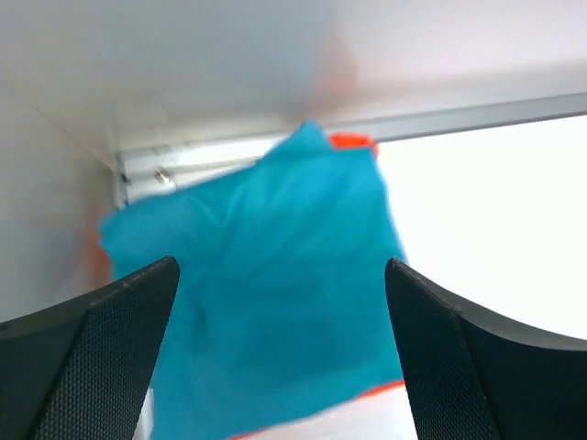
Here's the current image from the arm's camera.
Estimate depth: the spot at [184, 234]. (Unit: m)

0.25

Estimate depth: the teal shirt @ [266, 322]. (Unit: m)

0.26

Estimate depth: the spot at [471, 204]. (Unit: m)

0.35

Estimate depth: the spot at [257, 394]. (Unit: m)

0.24

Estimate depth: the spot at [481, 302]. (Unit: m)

0.34

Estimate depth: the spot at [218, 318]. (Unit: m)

0.25

